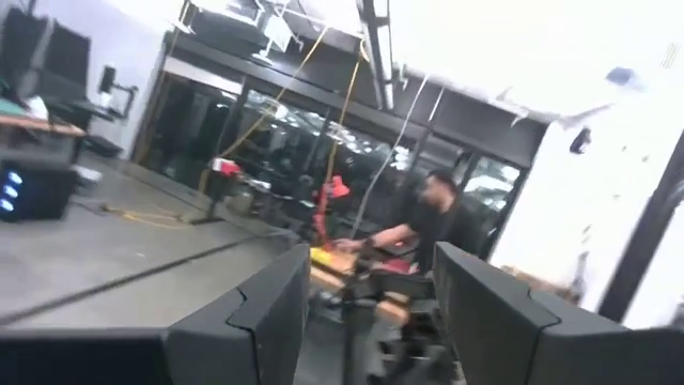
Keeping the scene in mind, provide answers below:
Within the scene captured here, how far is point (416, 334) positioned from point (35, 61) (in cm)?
455.8

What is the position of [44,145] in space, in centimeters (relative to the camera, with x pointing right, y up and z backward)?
(-281.3, 46.5, -321.0)

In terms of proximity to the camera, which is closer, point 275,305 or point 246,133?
point 275,305

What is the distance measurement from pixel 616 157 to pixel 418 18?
3014 mm

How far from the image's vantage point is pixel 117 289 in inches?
101.58

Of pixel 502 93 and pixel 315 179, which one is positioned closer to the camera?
pixel 502 93

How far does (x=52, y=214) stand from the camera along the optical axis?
3.135m

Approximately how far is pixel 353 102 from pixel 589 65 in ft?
9.751

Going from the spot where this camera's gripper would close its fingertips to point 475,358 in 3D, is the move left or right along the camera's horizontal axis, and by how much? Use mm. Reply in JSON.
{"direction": "right", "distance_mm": 20}

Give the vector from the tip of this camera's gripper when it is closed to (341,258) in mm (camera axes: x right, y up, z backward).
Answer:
(-29, -420, -2324)

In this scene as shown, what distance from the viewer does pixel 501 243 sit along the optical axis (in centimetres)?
487.9

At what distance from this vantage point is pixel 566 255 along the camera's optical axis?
15.424 ft

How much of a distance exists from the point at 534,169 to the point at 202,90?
16.730ft

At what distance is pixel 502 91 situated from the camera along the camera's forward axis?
13.774 ft

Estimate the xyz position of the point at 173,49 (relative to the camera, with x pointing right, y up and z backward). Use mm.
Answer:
(-2679, 2292, -5395)

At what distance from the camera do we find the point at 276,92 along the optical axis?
530.8cm

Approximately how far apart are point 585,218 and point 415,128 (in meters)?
2.574

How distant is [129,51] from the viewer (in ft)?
15.670

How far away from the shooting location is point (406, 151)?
16.846 ft

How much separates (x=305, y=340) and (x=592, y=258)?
401.6 cm

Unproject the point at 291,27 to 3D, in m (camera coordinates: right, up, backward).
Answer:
(-0.783, 2.493, -5.102)

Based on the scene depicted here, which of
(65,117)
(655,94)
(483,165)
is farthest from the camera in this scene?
(483,165)

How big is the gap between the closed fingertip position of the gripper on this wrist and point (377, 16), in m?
2.275

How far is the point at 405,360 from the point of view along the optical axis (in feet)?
1.793

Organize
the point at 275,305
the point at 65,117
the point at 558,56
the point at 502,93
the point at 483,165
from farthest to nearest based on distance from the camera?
the point at 483,165 > the point at 502,93 > the point at 65,117 > the point at 558,56 > the point at 275,305

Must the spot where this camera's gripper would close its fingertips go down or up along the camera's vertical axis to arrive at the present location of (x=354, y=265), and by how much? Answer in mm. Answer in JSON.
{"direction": "down", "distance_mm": 427}

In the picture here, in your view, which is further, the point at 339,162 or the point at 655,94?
the point at 339,162
